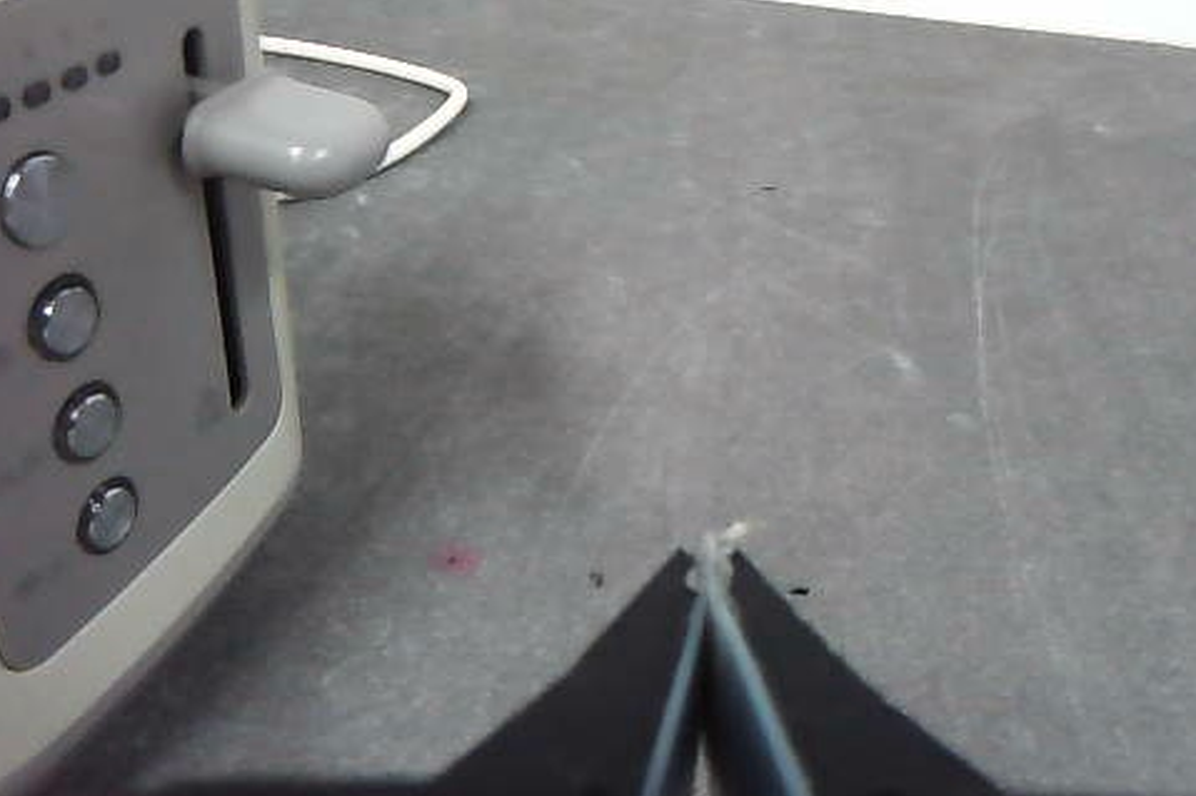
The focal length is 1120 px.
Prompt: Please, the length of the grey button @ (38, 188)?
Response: 1.4 centimeters

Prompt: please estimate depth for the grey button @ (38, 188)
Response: 16.8 centimeters

